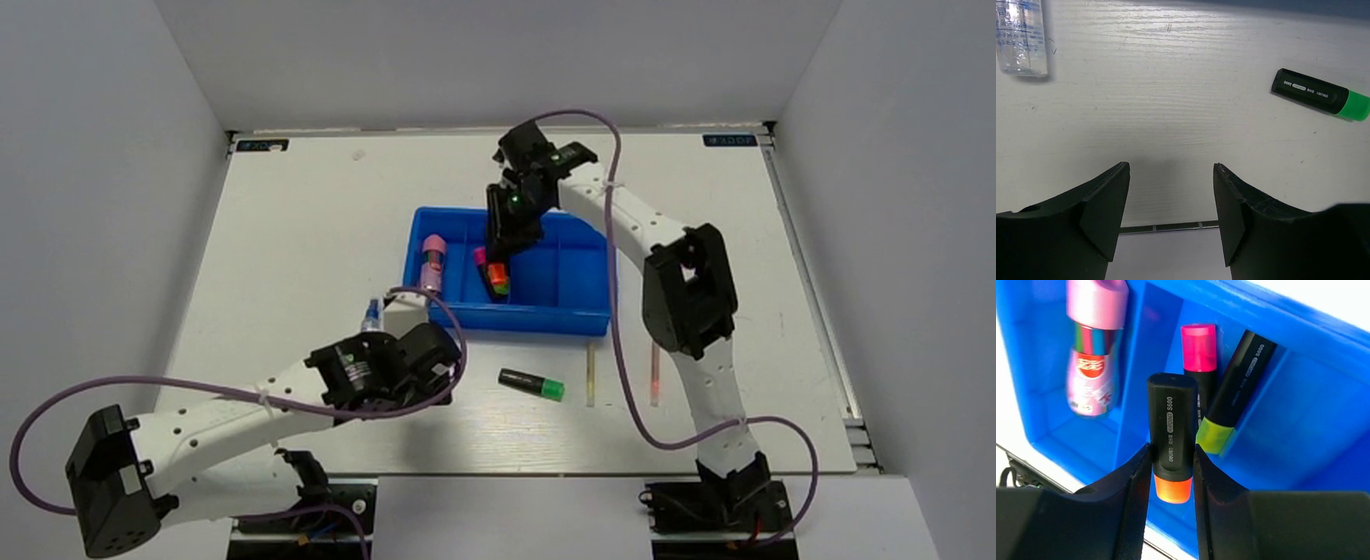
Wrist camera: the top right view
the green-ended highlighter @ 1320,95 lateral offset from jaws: 144 mm right.
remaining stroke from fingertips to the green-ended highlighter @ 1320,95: 96 mm.
